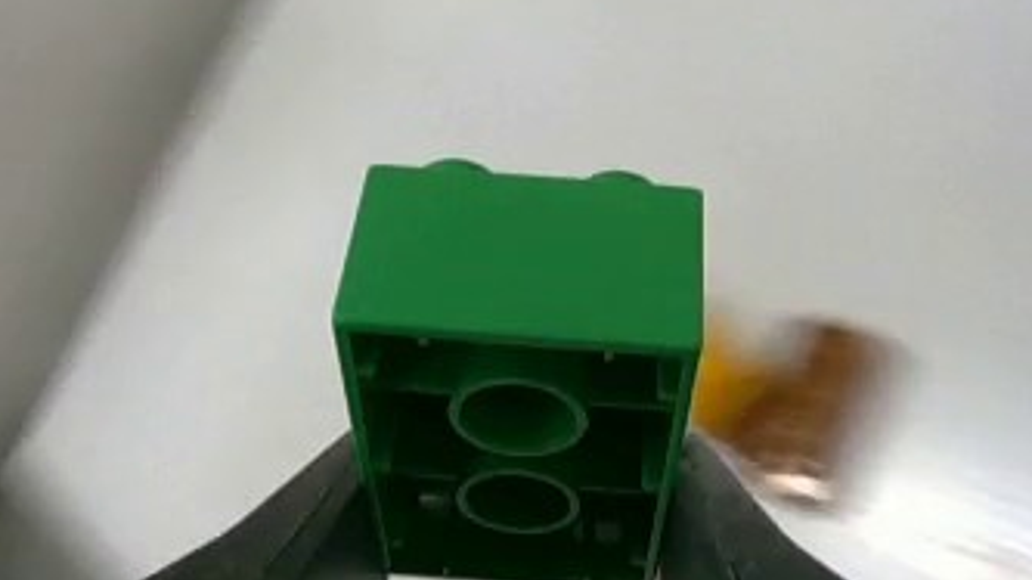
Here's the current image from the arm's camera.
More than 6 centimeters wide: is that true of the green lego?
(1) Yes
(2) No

(2)

